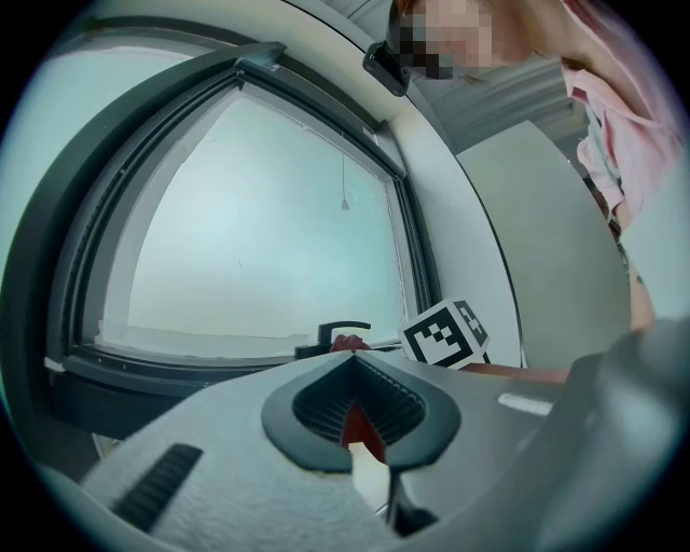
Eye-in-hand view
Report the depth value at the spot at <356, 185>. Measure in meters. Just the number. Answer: 0.604
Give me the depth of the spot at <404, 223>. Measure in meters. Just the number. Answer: 0.676
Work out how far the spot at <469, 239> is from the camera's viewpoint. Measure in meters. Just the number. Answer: 0.537
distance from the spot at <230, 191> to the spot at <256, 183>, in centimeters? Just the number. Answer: 6.7
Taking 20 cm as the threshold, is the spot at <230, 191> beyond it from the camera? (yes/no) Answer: yes
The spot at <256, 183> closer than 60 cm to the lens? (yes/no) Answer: yes
